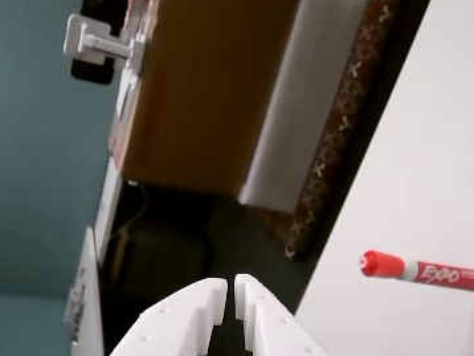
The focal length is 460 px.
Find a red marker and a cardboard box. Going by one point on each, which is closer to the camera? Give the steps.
Red marker: pixel (378, 265), depth: about 28.0 cm
Cardboard box: pixel (189, 123), depth: about 76.0 cm
Depths: 28.0 < 76.0
Closer: red marker
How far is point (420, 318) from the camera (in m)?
0.385
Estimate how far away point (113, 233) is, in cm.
271.9
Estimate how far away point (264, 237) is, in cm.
214.2
